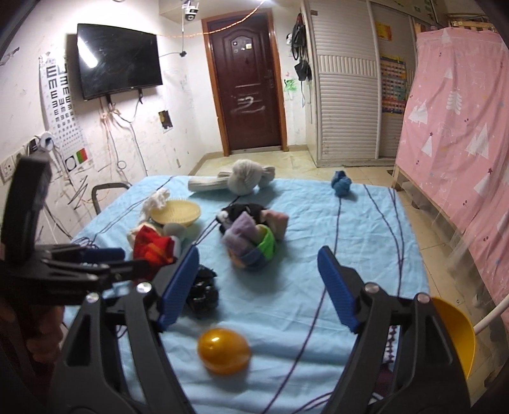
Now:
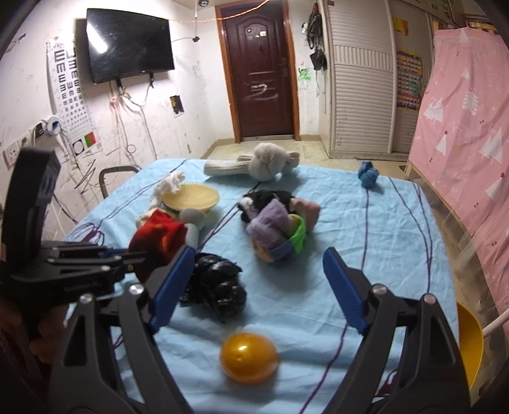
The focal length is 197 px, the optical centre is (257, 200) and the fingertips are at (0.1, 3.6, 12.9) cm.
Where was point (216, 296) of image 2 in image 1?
[192, 295]
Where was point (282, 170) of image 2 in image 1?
[259, 184]
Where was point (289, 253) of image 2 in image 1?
[259, 259]
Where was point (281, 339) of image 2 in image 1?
[251, 334]
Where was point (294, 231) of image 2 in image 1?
[261, 239]
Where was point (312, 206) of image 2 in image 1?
[280, 216]
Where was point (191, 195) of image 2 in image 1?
[176, 210]
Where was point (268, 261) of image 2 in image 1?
[241, 266]
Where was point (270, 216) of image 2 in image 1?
[240, 227]
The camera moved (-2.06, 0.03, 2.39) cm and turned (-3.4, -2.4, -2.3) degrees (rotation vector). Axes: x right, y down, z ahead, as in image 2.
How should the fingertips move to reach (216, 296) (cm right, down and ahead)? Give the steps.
Match in image 1: (192, 295)
Lens distortion: too large to triangulate
Depth by eye ≈ 13.2 cm
Right of the camera ≈ -3.1 cm
Down from the camera ≈ 7.1 cm
Offset = (right, down, depth) − fingertips = (-3.1, 7.1, 13.2) − (0.1, 3.6, 12.9) = (-3.2, 3.5, 0.3) cm
Between the fingers? no
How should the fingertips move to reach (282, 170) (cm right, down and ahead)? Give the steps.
Match in image 1: (259, 184)
Lens distortion: small
With the camera's turn undone = (259, 184) rotated by (3.4, 2.4, 2.3) degrees = (268, 172)
Shift in x = 268 − 282 = -14 px
Pixels from centre = 268 − 257 = 11 px
Depth = (focal length × move right − pixels from centre × move ahead) ÷ shift = (197 × (-2.06) − 11 × 2.39) ÷ (-14) = (-405.82 − 26.29) ÷ (-14) = -432.11 ÷ (-14) = 30.9 cm
Right of the camera = (x − centre x) × depth ÷ focal length = (282 − 257) × 30.9 ÷ 197 = 3.9 cm
Down from the camera = (y − centre y) × depth ÷ focal length = (170 − 200) × 30.9 ÷ 197 = -4.7 cm
Offset = (right, down, depth) − fingertips = (3.9, -4.7, 30.9) − (0.1, 3.6, 12.9) = (3.8, -8.3, 18.0) cm
Between the fingers? no
